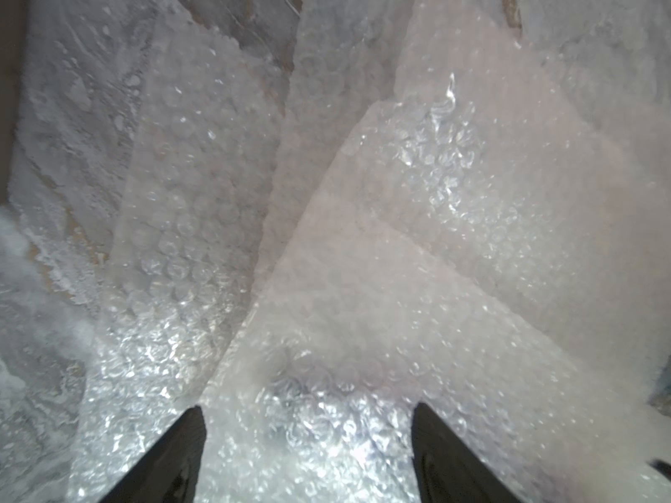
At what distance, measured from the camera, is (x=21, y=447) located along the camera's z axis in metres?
0.112

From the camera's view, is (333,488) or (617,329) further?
(617,329)

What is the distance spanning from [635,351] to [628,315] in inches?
1.39

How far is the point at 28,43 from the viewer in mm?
96

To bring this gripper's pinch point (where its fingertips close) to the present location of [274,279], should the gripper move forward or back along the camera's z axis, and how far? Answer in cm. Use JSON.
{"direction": "forward", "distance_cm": 4.8}

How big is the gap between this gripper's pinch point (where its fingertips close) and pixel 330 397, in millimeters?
74

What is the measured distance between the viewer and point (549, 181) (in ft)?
0.633

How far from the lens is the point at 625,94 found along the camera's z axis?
0.204 metres

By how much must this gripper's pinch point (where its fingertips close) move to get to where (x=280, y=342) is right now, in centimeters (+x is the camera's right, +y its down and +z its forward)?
(-2.0, -0.7, 5.4)

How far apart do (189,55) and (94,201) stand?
7.1 cm

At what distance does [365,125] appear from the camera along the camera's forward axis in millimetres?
146

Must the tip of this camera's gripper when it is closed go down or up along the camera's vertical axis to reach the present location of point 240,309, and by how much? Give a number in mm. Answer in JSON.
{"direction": "up", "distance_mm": 25}

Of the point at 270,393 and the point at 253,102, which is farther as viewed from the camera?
the point at 270,393

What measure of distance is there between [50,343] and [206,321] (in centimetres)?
6.6

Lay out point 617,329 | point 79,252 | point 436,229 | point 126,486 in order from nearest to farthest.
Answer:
point 126,486, point 79,252, point 436,229, point 617,329

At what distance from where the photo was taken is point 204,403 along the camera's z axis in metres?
0.138

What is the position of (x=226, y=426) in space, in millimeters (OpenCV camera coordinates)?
(-59, 88, 143)

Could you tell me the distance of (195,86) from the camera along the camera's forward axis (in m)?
0.117

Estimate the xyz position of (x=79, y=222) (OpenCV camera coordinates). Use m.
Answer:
(-0.109, -0.012, 0.109)

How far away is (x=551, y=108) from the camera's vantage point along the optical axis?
0.185 metres

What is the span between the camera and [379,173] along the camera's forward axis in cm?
15.2

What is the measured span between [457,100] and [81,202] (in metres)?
0.188

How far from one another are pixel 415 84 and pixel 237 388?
0.574 ft

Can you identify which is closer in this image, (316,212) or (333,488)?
(316,212)

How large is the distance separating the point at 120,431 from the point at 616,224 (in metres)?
0.331

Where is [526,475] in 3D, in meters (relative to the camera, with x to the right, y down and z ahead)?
(0.146, 0.163, 0.231)

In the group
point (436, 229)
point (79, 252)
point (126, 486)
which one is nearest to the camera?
point (126, 486)
